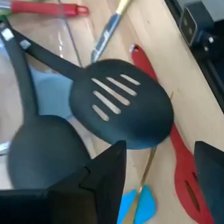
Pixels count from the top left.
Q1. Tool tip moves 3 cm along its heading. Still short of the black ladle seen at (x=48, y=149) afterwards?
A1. yes

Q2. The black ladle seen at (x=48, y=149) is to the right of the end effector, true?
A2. no

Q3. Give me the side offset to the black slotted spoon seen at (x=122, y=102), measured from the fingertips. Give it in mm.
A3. Looks like 26 mm left.

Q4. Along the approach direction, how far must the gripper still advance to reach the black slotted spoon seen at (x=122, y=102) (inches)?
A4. About 2.0 in along the axis.

